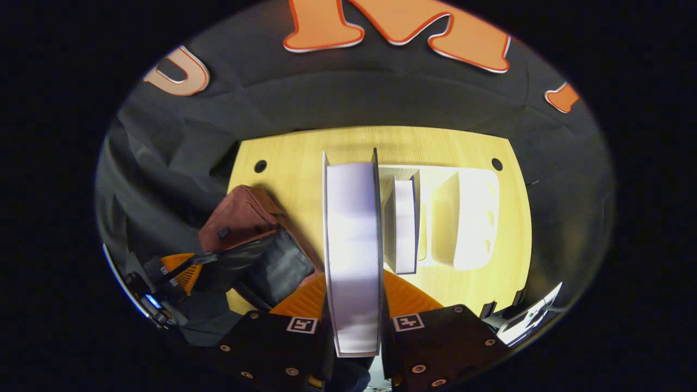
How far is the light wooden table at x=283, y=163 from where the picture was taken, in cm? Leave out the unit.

54.6

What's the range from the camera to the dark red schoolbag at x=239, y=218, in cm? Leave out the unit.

40.4

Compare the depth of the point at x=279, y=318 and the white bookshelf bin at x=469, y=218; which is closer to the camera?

point at x=279, y=318

